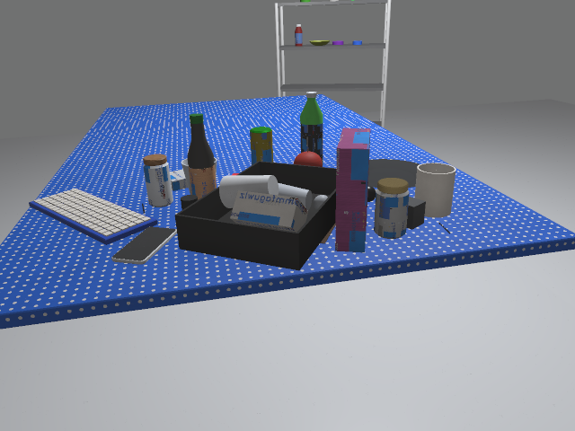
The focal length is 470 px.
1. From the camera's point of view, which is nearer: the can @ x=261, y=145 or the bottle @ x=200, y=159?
bottle
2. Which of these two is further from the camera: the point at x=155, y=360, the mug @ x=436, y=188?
point at x=155, y=360
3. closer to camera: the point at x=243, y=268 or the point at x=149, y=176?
point at x=243, y=268
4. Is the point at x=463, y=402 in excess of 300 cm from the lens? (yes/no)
no
